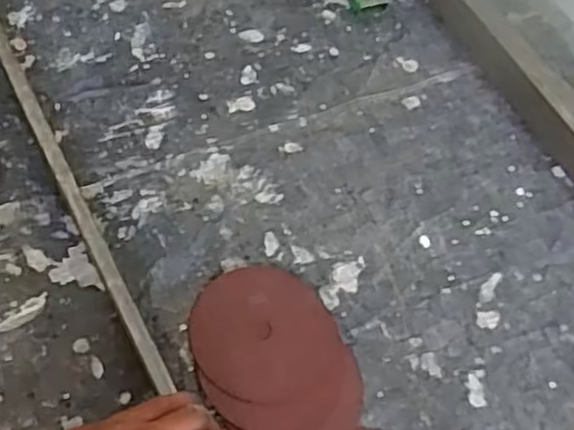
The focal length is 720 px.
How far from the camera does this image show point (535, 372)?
22.04 inches

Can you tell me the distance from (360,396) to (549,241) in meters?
0.214

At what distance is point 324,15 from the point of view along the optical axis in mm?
723

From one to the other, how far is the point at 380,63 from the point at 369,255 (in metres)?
0.210

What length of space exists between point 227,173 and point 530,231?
25.6cm

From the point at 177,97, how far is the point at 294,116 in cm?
10.8

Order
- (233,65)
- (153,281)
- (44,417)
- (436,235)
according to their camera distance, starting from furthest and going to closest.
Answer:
(233,65) > (436,235) > (153,281) > (44,417)

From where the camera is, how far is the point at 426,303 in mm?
576

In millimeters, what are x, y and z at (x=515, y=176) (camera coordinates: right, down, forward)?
(197, -35, 650)

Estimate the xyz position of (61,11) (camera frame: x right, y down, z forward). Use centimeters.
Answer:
(-22.6, -20.4, 68.7)

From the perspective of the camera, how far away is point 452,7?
74.2 centimetres

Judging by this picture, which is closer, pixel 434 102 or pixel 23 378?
pixel 23 378

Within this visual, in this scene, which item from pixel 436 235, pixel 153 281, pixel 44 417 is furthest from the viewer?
pixel 436 235

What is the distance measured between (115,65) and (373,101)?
0.800 ft

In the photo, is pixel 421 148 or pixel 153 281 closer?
pixel 153 281

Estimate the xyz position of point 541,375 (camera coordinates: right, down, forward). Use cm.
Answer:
(18.4, 11.5, 55.9)

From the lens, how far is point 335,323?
55.9cm

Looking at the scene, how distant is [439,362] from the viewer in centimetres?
55.3

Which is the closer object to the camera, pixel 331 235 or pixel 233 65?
pixel 331 235

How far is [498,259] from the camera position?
0.606 m

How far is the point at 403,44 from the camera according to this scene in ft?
2.329

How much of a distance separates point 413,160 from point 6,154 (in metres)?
0.351

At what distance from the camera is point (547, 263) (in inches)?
23.98
